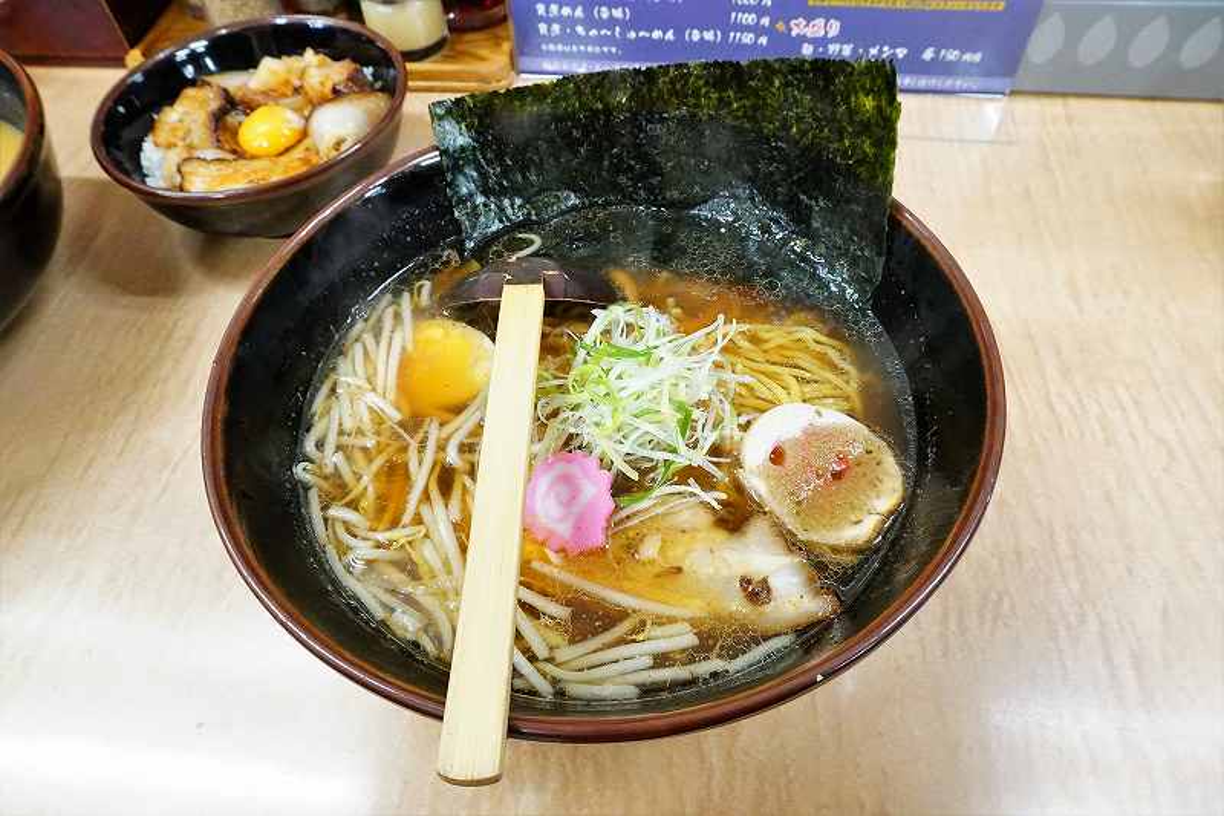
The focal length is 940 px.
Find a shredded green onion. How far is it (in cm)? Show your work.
Location: (641, 400)
Edge pixels: (539, 388), (733, 411)
Size in the image = √((733 − 539)² + (411 − 388)²) = 195 px
True size ≈ 5.9 cm
Depth = focal length × true size ÷ size in the image = 940 × 5.9 ÷ 195 = 28.4 cm
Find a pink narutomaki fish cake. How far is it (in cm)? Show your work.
Location: (569, 502)
Edge pixels: (568, 453), (571, 554)
Size in the image = √((571 − 568)² + (554 − 453)²) = 101 px
True size ≈ 2.8 cm
Depth = focal length × true size ÷ size in the image = 940 × 2.8 ÷ 101 = 26.1 cm
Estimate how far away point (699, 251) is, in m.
0.329
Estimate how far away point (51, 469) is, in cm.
30.9
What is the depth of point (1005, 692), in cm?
25.8
